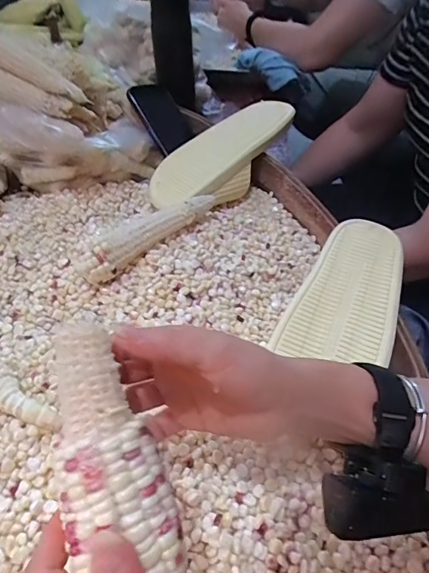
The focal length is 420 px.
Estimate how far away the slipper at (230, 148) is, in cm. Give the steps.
Edges: (151, 202), (293, 107)
True size parallel to the image plane ≈ 24.9 cm
Size in the image = √((293 − 151)² + (202 − 107)²) = 171 px
Depth = focal length × true size ÷ size in the image = 420 × 24.9 ÷ 171 = 61.2 cm
